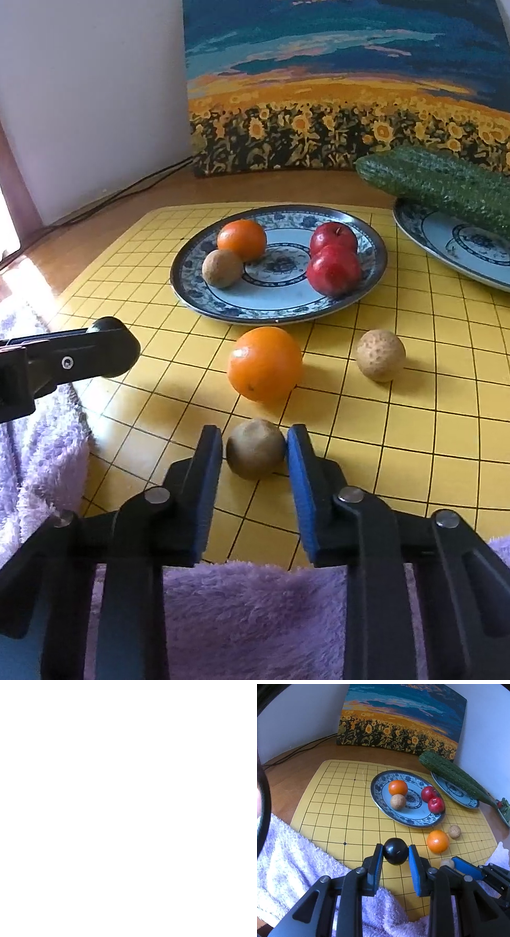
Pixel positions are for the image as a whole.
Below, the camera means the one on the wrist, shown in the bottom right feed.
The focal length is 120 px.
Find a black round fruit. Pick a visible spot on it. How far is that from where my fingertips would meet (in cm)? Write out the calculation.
Where the fingertips would meet: at (394, 847), depth: about 13.1 cm
Black round fruit: at (396, 853), depth: about 11.0 cm
Ahead = object depth - fingertip depth = 11.0 - 13.1 = -2.1 cm
Right of the fingertips: about 0.2 cm
Down from the fingertips: about 0.0 cm
Distance = sqrt(ahead^2 + right^2 + down^2) = sqrt((-2.1)^2 + 0.2^2 + 0.0^2) = 2.1 cm
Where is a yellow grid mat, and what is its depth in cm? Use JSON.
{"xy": [337, 804], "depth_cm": 17.5}
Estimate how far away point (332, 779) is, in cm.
20.6
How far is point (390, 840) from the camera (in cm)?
11.9
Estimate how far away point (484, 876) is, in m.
0.113
